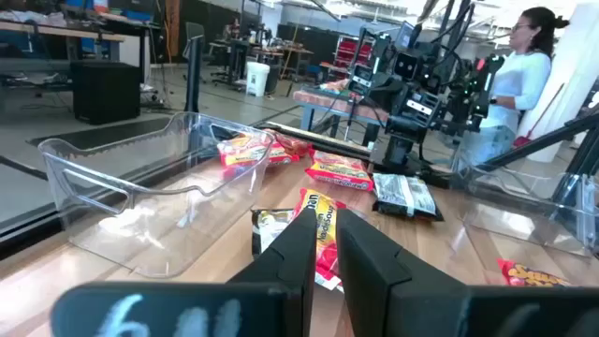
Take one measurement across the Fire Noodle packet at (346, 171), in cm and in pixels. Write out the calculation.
Actual size: about 11.5 cm
Endpoints: (312, 164), (368, 176)
Size in the image = sqrt((368 - 312)^2 + (176 - 164)^2) = 57 px
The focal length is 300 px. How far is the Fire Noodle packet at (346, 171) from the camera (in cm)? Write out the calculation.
Distance = focal length * actual size / size in the image = 300 * 11.5 / 57 = 60.5 cm
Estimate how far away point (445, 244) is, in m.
0.472
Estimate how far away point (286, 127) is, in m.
0.898
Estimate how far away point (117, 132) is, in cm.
297.4
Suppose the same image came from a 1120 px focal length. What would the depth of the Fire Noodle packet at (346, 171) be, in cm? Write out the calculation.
Distance = focal length * actual size / size in the image = 1120 * 11.5 / 57 = 226.0 cm
